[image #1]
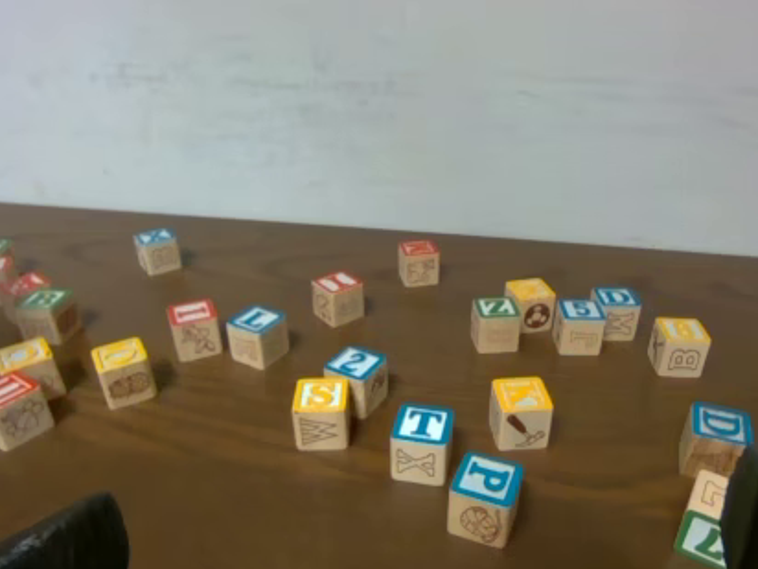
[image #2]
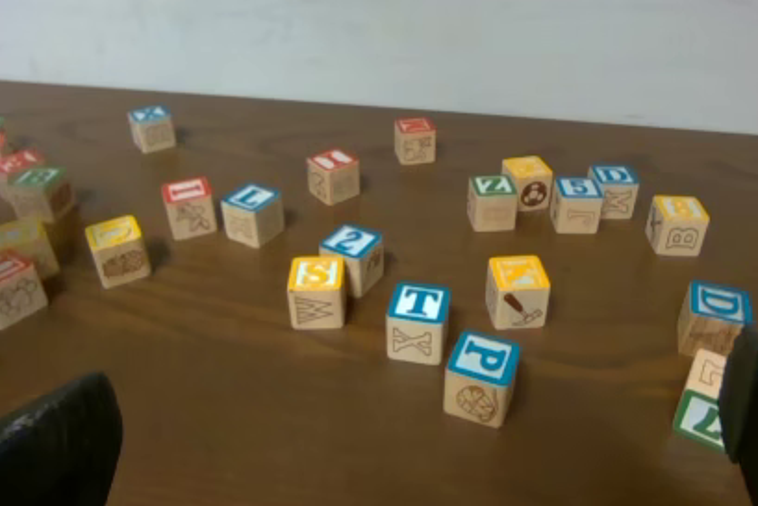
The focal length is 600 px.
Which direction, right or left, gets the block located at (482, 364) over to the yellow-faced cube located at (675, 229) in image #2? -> Right
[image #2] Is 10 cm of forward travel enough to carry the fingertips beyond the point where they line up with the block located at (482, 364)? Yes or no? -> No
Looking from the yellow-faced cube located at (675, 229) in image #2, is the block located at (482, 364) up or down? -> Down
